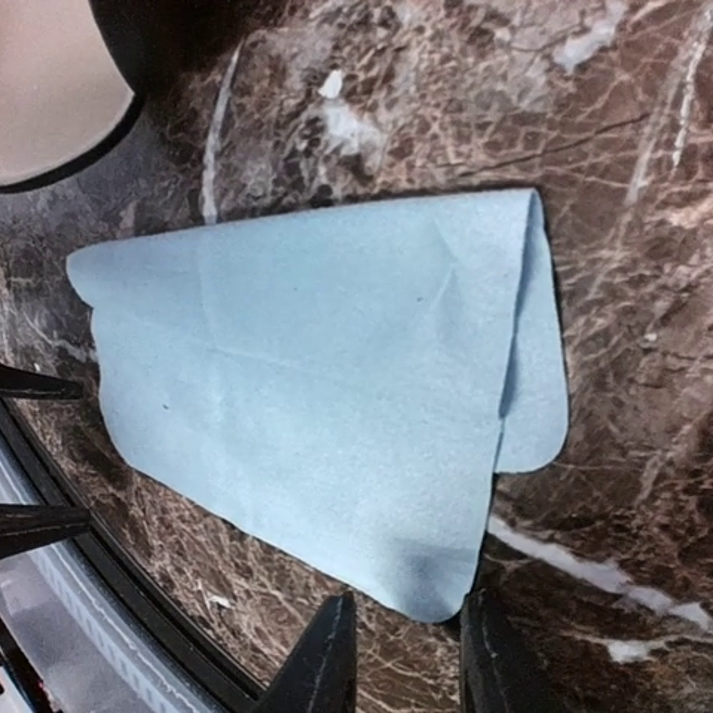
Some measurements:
To grasp the light-blue cloth seen at x=329, y=375, the jaws have to slide left.
